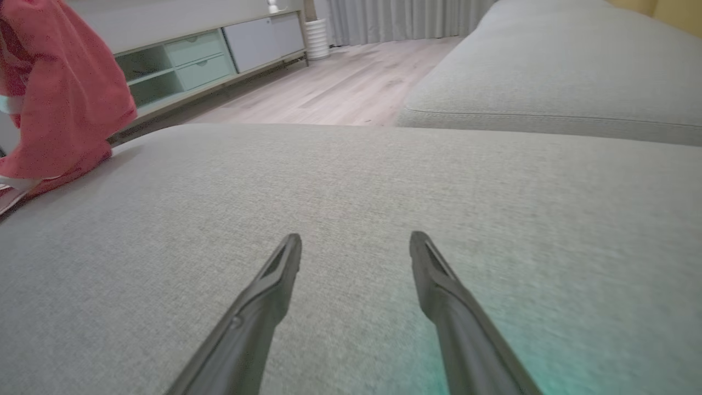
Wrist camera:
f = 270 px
[request] Need to know if pixel x=228, y=56 is further from the camera than pixel x=218, y=292.
[reply] yes
[request] Estimate depth: pixel x=273, y=107.
[reply] It's about 182.1cm away.
[request] does the camera sit more than 18cm from pixel x=647, y=380
[reply] no
[request] Quick one: depth of pixel x=571, y=104?
[reply] 34.9cm from the camera.
[request] how far apart pixel x=166, y=303 and pixel x=228, y=56
[reply] Straight line: 242.6cm.
[request] Depth comparison between pixel x=166, y=303 and pixel x=556, y=355: which is farther?
[reply] Pixel x=166, y=303 is further away.
[request] Judging from the image, how far is pixel x=218, y=292 from pixel x=647, y=380?
[reply] About 17.2cm apart.
